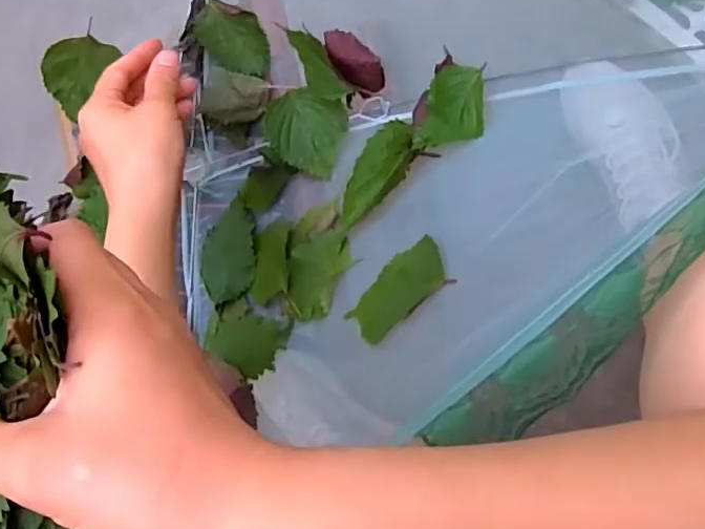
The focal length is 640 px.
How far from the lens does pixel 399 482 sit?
157 mm

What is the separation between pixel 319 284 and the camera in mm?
406

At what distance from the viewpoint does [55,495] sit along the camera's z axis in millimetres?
153

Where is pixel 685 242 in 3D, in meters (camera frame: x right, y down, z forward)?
(0.113, -0.011, 0.199)

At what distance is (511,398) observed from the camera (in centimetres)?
24.4

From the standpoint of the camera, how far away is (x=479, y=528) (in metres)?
0.15

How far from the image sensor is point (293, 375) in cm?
39.0

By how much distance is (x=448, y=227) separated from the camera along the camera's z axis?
32.2 cm

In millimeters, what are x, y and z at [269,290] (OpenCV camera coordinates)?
(-60, 18, 465)

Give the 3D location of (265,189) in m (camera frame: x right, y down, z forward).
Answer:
(-0.064, -0.056, 0.473)

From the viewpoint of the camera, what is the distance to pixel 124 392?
166 mm

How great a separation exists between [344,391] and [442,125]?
16.1 cm

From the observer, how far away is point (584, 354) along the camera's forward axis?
0.23 metres
